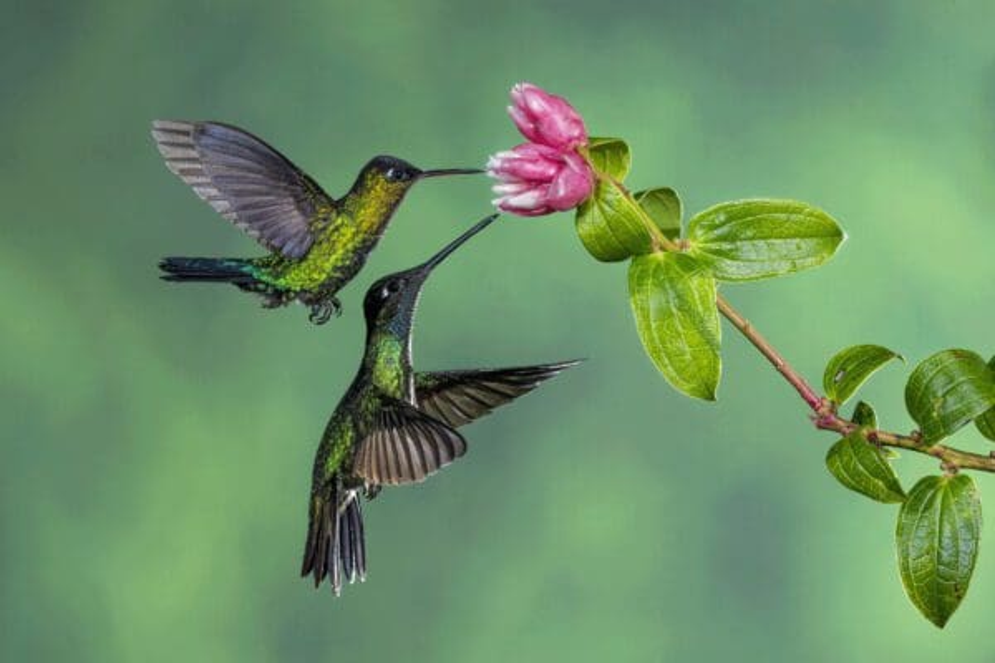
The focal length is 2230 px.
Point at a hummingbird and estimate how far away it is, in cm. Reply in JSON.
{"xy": [393, 423], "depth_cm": 61.0}
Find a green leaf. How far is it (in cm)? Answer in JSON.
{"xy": [763, 237], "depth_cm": 65.9}
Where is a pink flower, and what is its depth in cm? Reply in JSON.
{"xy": [539, 179], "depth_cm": 61.8}
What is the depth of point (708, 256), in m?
0.660
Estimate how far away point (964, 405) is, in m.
0.685
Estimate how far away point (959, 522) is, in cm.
69.3
